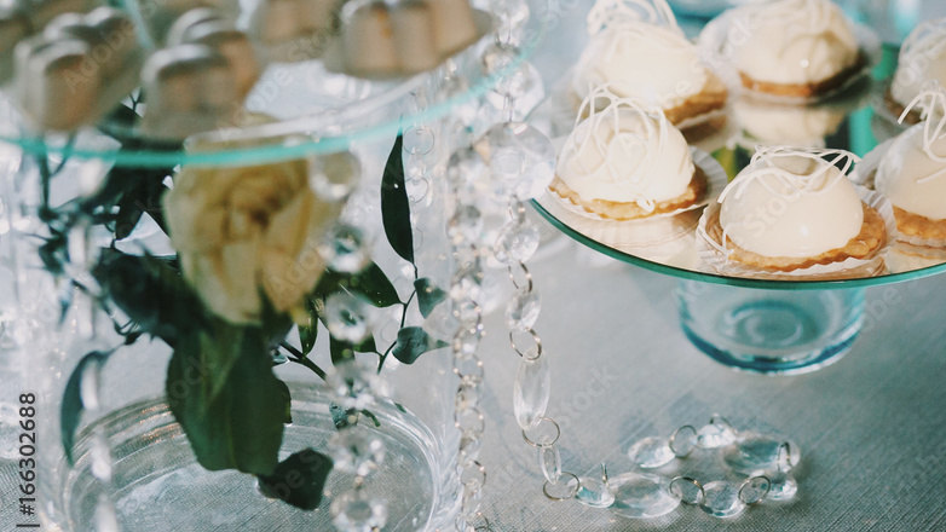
(1) Can you estimate how long the cake stand pedestal foot is (inches)? A rough figure will do.
Solution: That's around 3 inches.
(2) In the real world, how long is the cupcake wrapper @ (811, 272) (inches)? A rough figure will do.
Solution: around 3 inches
(3) Tell me which of the cupcake wrapper @ (811, 272) and the glass cake stand @ (784, 304) is more distant from the lens.
Solution: I think the glass cake stand.
(4) What size is the white glazed pastry @ (794, 214) along its longest edge (inches)? A rough figure will do.
Solution: Around 3 inches, longest side.
